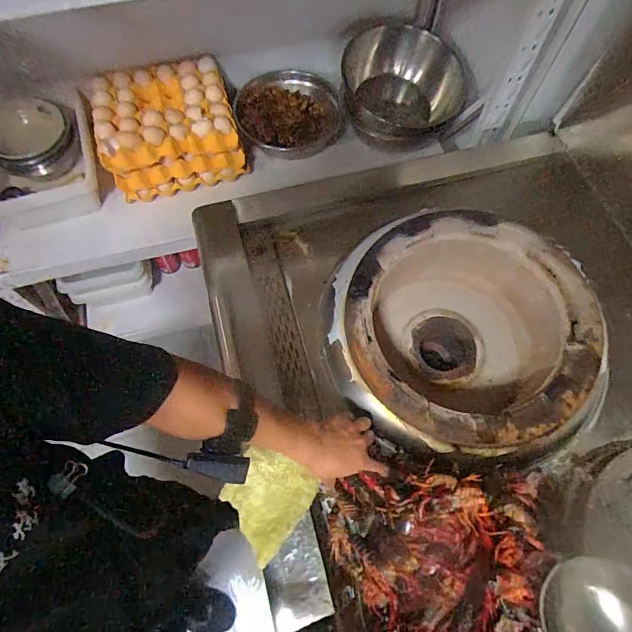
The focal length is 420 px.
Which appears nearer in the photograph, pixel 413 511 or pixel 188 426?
pixel 188 426

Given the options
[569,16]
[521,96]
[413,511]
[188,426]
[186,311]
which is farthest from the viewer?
[186,311]

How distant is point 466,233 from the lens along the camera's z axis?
0.71 m

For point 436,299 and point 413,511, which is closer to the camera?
point 413,511

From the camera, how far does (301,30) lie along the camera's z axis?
0.92 m

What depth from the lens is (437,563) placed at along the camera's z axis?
48.0cm

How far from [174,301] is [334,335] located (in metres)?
0.80

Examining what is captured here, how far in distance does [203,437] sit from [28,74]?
0.87 meters

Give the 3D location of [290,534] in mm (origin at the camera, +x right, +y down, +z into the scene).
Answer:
(-34, 284, 546)

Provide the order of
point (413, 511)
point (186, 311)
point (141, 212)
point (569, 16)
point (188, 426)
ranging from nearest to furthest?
point (188, 426), point (413, 511), point (569, 16), point (141, 212), point (186, 311)

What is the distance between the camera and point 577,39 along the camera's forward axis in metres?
0.75

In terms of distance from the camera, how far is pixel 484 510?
1.626ft

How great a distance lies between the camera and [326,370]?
0.70 meters

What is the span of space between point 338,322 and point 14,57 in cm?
82.6

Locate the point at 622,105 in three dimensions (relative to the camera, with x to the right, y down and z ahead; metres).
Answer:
(0.615, -0.422, 0.846)

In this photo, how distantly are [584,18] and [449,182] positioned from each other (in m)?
0.33

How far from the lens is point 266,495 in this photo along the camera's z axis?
1.822ft

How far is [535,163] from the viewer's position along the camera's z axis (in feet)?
2.78

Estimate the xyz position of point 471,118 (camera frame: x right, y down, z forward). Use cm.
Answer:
(35.3, -44.9, 95.9)

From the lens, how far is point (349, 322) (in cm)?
65.5

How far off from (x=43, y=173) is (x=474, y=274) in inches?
35.67

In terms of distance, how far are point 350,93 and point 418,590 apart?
1037 millimetres

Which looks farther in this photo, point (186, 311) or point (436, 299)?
point (186, 311)
